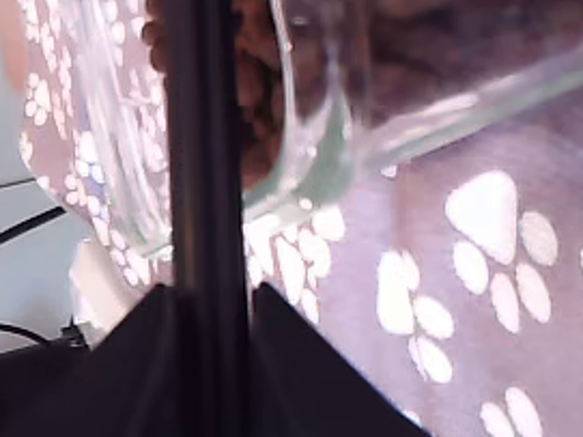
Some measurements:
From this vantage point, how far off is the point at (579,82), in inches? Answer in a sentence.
From the viewpoint of this photo, the point at (579,82) is 6.3 inches away.

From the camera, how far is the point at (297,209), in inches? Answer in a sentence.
The range from the camera to the point at (297,209) is 5.3 inches.

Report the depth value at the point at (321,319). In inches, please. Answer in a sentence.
The distance from the camera to the point at (321,319) comes out to 11.1 inches.

